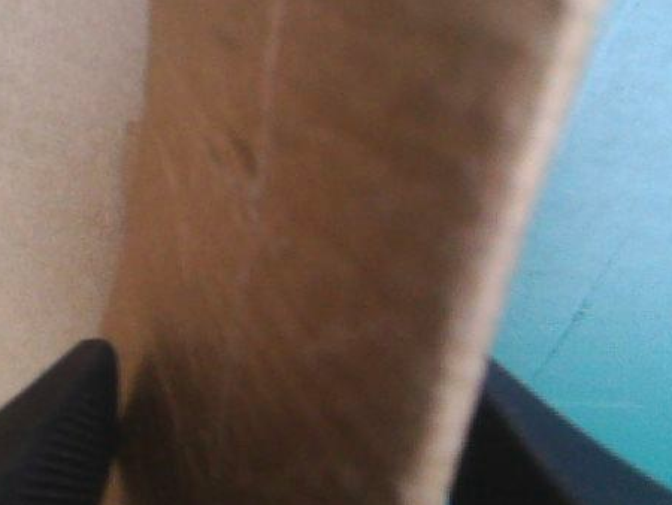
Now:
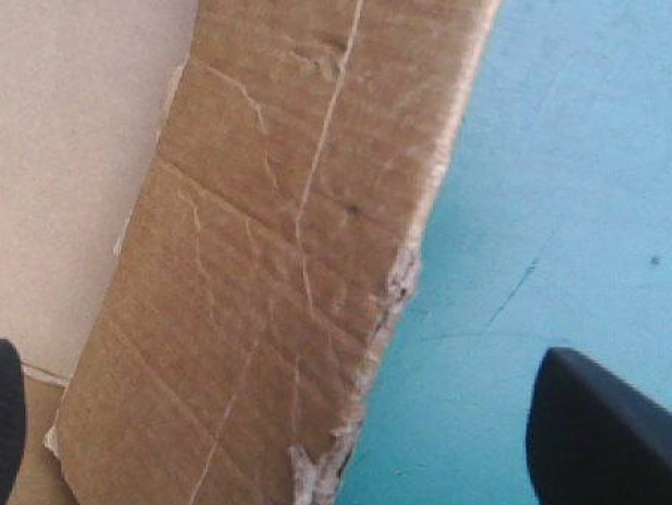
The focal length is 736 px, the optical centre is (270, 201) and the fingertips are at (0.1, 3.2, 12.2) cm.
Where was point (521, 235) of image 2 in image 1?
[565, 269]
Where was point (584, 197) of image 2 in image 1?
[656, 207]
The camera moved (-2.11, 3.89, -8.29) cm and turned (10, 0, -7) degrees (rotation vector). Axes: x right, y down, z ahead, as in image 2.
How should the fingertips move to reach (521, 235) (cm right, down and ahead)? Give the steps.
Match in image 1: (565, 269)
Lens distortion: small
Corrected for the turn = (565, 269) rotated by (-10, 0, 7) degrees = (557, 439)
Shift in y = 439 − 235 = 204 px
Pixels from centre = 439 − 201 = 238 px
Depth = (focal length × move down − pixels from centre × move ahead) ÷ shift = (736 × 3.89 − 238 × (-8.29)) ÷ 204 = (2863.04 − (-1973.02)) ÷ 204 = 4836.06 ÷ 204 = 23.7 cm
Right of the camera = (x − centre x) × depth ÷ focal length = (521 − 270) × 23.7 ÷ 736 = 8.1 cm
Down from the camera = (y − centre y) × depth ÷ focal length = (235 − 201) × 23.7 ÷ 736 = 1.1 cm
Offset = (right, down, depth) − fingertips = (8.1, 1.1, 23.7) − (0.1, 3.2, 12.2) = (8.0, -2.1, 11.5) cm
Would the fingertips close on that exact spot? no
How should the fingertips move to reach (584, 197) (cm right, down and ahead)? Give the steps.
Match in image 1: (656, 207)
Lens distortion: small
Corrected for the turn = (656, 207) rotated by (-10, 0, 7) degrees = (653, 385)
Shift in y = 385 − 197 = 188 px
Pixels from centre = 385 − 201 = 184 px
Depth = (focal length × move down − pixels from centre × move ahead) ÷ shift = (736 × 3.89 − 184 × (-8.29)) ÷ 188 = (2863.04 − (-1525.36)) ÷ 188 = 4388.4 ÷ 188 = 23.3 cm
Right of the camera = (x − centre x) × depth ÷ focal length = (584 − 270) × 23.3 ÷ 736 = 9.9 cm
Down from the camera = (y − centre y) × depth ÷ focal length = (197 − 201) × 23.3 ÷ 736 = -0.1 cm
Offset = (right, down, depth) − fingertips = (9.9, -0.1, 23.3) − (0.1, 3.2, 12.2) = (9.8, -3.3, 11.1) cm
Would the fingertips close on that exact spot? no
